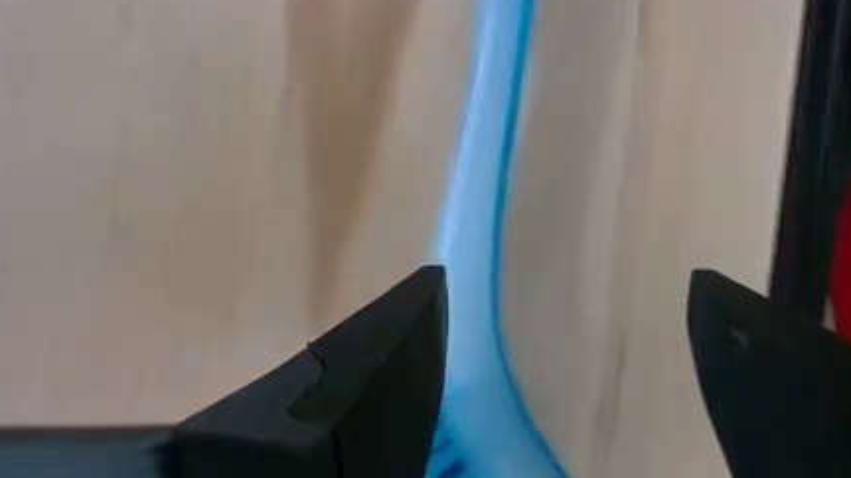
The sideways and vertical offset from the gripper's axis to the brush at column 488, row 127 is 1.8 cm to the left and 1.8 cm up.
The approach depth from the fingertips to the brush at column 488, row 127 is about 4.8 cm.
